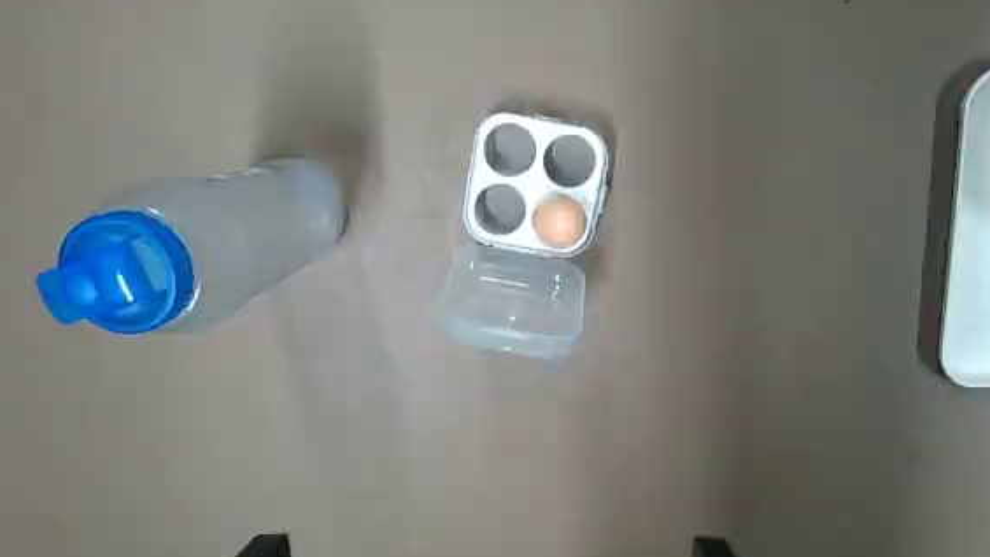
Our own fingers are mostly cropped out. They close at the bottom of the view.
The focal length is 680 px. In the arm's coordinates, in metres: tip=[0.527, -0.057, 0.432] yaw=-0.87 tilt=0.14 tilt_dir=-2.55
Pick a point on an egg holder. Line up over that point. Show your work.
Egg holder: at (542, 158)
Going straight down, the gripper lands at: (538, 255)
Offset right in the image ≈ 0.003 m
Offset up in the image ≈ 0.077 m
Image right, in the arm's axes = (cos(yaw), sin(yaw)) = (cos(-0.87), sin(-0.87)) = (0.645, -0.764)
Image up, in the arm's axes = (-sin(yaw), cos(yaw)) = (0.764, 0.645)
Move = offset right × image right + offset up × image up = 0.003 × (0.645, -0.764) + 0.077 × (0.764, 0.645) = (0.061, 0.047) m
Goal = tip + move = (0.527, -0.057) + (0.061, 0.047) = (0.588, -0.010) m
Distance to move = √(0.061² + 0.047²) = 0.077 m
Lined up already (within 0.02 m)? 0.077 ≥ 0.02, so no
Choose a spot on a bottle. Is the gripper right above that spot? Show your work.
Bottle: at (181, 251)
Going straight down, the gripper lands at: (538, 255)
Offset right in the image ≈ -0.182 m
Offset up in the image ≈ 0.036 m
Image right, in the arm's axes = (cos(yaw), sin(yaw)) = (cos(-0.87), sin(-0.87)) = (0.645, -0.764)
Image up, in the arm's axes = (-sin(yaw), cos(yaw)) = (0.764, 0.645)
Move = offset right × image right + offset up × image up = -0.182 × (0.645, -0.764) + 0.036 × (0.764, 0.645) = (-0.090, 0.162) m
Goal = tip + move = (0.527, -0.057) + (-0.090, 0.162) = (0.437, 0.105) m
Distance to move = √((-0.090)² + 0.162²) = 0.185 m
Lined up (within 0.02 m)? 0.185 ≥ 0.02, so no
